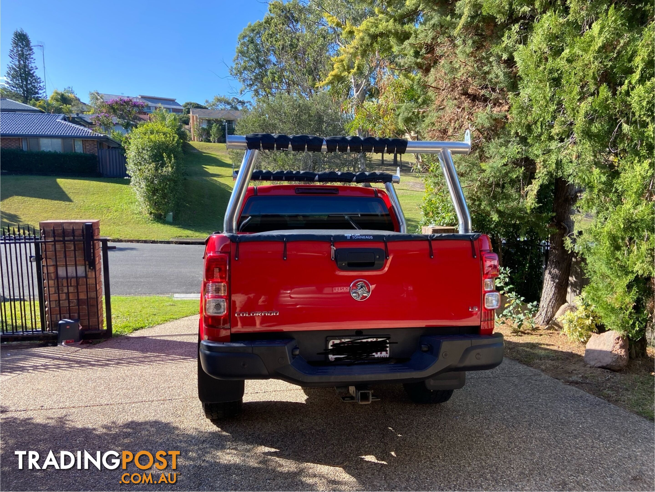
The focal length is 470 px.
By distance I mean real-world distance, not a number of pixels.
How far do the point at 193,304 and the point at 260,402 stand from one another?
5.02m

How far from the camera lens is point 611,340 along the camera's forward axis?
5020 mm

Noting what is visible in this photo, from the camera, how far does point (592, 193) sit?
4801 mm

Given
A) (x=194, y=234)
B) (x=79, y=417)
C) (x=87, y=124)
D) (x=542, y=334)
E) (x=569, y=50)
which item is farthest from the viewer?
(x=87, y=124)

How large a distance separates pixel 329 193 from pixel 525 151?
2608 mm

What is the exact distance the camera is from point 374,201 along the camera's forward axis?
511 cm

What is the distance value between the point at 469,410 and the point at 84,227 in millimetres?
5119

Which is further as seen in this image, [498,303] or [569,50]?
[569,50]

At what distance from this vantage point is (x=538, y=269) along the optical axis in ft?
25.7

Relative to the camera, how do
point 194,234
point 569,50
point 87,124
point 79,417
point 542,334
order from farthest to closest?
1. point 87,124
2. point 194,234
3. point 542,334
4. point 569,50
5. point 79,417

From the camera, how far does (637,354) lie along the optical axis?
5090 millimetres

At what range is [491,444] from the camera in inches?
137

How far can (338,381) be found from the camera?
302 cm

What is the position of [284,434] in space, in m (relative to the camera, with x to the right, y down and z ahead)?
(-0.33, 1.46, 3.67)

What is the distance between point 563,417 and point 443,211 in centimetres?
478

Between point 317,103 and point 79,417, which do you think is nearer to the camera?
point 79,417

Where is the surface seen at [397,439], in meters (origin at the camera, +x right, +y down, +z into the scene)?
(0.53, 1.47, 3.60)

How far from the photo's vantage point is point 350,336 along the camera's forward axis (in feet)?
10.7

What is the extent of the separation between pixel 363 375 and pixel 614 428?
2.22 metres

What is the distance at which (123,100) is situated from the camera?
4944cm

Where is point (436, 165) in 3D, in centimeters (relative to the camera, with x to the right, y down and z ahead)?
(173, -128, 752)

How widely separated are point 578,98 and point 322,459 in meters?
4.17

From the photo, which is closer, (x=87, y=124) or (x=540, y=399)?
(x=540, y=399)
